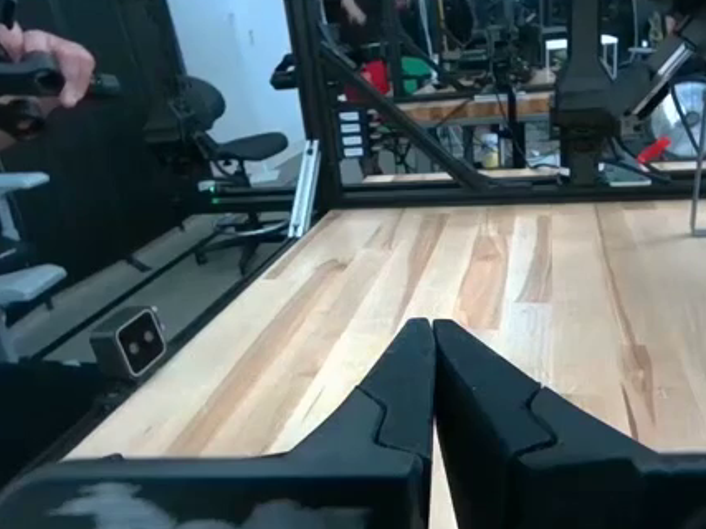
Operator: How far into the scene is the surface at (x=577, y=181), counting from the camera? No need to be exact.
Robot: That's 71 cm.
Operator: Could you figure out which of the surface at (x=260, y=397) and the surface at (x=260, y=58) is farther away?
Robot: Probably the surface at (x=260, y=58).
Operator: The surface at (x=260, y=293) or the surface at (x=485, y=356): which one is nearer the camera?
Robot: The surface at (x=485, y=356) is nearer the lens.
Operator: Determine whether the surface at (x=622, y=424) is positioned farther from the camera than the surface at (x=604, y=354). Yes or no?
Robot: no
